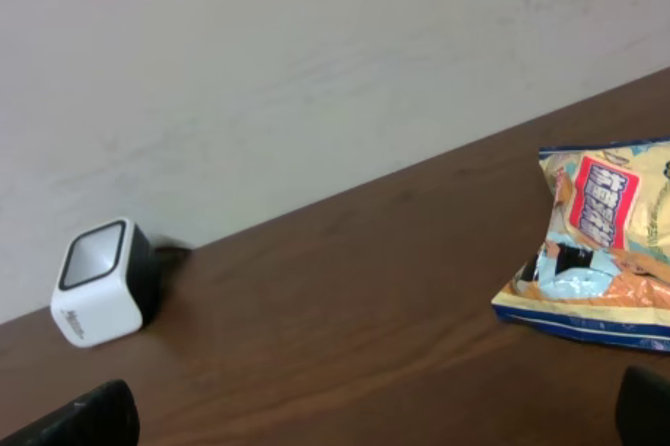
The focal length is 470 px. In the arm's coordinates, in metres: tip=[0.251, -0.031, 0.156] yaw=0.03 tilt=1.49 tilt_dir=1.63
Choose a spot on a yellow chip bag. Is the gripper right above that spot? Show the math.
Yellow chip bag: pixel (615, 286)
Spot straight below the gripper: below the picture
Offset right in the picture: about 0.106 m
Offset up in the picture: about 0.150 m
Picture right, in the arm's axes = (cos(yaw), sin(yaw)) = (cos(0.03), sin(0.03)) = (1.000, 0.030)
Picture up, in the arm's axes = (-sin(yaw), cos(yaw)) = (-0.030, 1.000)
Move = offset right * picture right + offset up * picture up = 0.106 * (1.000, 0.030) + 0.150 * (-0.030, 1.000) = (0.101, 0.153) m
Target = tip + move = (0.251, -0.031) + (0.101, 0.153) = (0.352, 0.122) m
Distance to move = sqrt(0.101^2 + 0.153^2) = 0.183 m
Lined up (within 0.02 m)? 0.183 >= 0.02, so no
